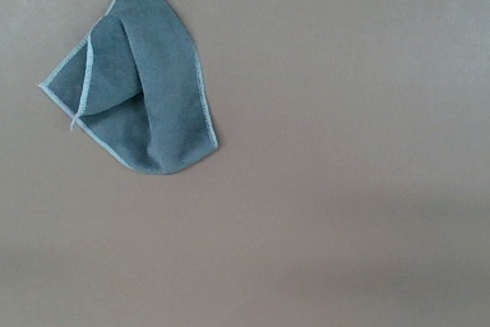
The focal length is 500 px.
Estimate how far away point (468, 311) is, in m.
0.64
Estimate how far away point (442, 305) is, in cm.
63.2
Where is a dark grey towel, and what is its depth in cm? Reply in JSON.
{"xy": [129, 83], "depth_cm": 52.0}
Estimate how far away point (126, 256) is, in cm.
60.8
